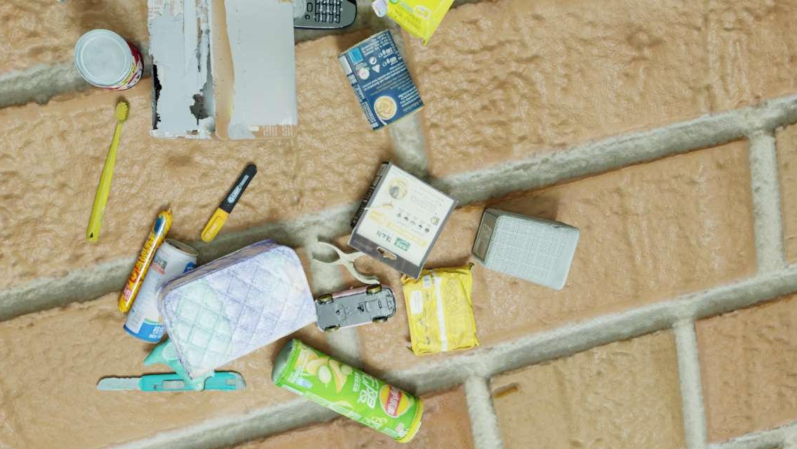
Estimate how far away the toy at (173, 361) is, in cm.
90.6
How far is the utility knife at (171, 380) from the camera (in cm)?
91.9
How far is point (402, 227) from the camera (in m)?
0.867
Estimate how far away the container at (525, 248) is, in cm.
90.9
